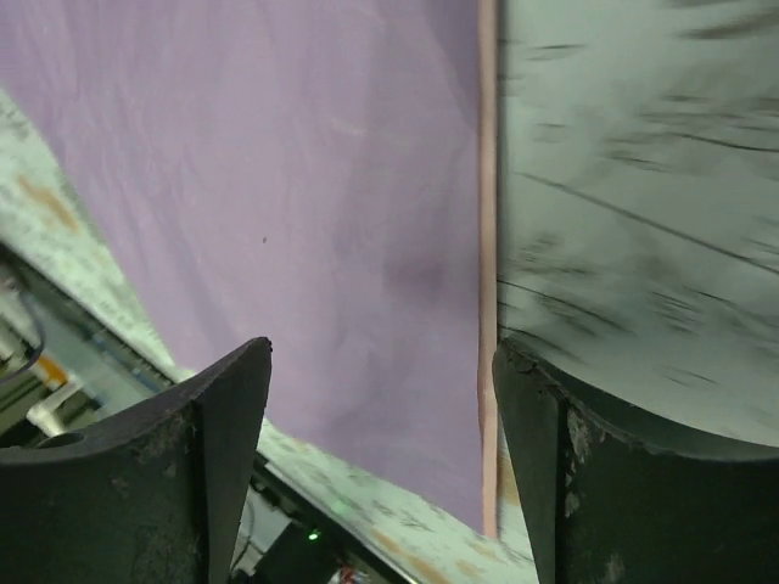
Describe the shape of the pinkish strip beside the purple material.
It is a long, narrow, straight band.
How far am I from the point at pixel <280, 183>, measured at the fingertips? (in mm)
70 mm
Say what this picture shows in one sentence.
It shows a close view from above of a purple sheet of material on a pale, streaked surface, with two black gripper fingers in the foreground.
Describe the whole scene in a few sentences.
A smooth purple sheet, which looks like cloth, lies on a pale surface marked with dark streaks and some orange-brown patches. Two black gripper fingers reach in from the bottom corners. Beyond the edge of the surface at the lower left, there is a blurry background with dark shapes and a small green light.
